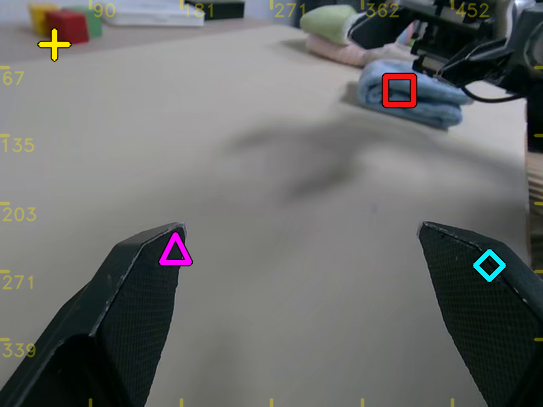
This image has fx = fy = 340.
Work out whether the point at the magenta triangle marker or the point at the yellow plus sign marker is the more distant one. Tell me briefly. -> The point at the yellow plus sign marker is the farther one.
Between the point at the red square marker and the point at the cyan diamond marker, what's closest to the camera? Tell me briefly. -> Should be the point at the cyan diamond marker.
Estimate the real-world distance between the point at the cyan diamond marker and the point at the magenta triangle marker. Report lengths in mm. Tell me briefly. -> Around 76 millimeters, point to point.
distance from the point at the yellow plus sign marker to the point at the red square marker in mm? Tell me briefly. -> That's roughly 515 millimeters.
